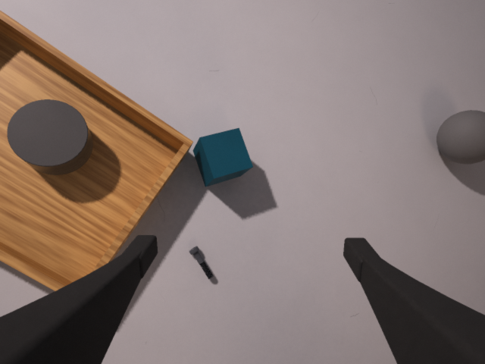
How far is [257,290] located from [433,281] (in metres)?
0.189

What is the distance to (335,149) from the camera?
0.312 metres

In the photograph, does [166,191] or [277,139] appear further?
[277,139]

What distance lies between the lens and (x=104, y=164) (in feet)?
0.787

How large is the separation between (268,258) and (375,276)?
168 millimetres

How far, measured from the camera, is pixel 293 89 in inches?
12.28

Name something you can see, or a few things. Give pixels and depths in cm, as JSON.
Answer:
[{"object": "ball", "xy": [463, 137], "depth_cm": 31.2}, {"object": "block", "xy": [222, 156], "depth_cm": 23.8}, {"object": "bolt", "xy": [201, 261], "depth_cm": 24.4}, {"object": "tray", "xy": [87, 198], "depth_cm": 23.2}, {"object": "cylinder", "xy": [50, 137], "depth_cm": 20.9}]

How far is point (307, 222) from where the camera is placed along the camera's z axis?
0.286 metres

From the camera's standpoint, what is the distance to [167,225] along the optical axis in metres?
0.248

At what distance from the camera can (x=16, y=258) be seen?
7.53 inches

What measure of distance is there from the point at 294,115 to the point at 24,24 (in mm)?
237

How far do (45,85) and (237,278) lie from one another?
21.2 centimetres

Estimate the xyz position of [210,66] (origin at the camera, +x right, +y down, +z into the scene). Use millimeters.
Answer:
(-30, -107, 289)

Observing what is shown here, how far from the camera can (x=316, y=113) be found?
1.031 feet

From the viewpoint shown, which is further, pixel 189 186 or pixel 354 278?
pixel 354 278

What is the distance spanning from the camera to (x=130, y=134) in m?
0.251

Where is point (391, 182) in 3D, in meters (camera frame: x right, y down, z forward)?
(0.155, 0.000, 0.325)

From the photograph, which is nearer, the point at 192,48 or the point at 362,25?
the point at 192,48
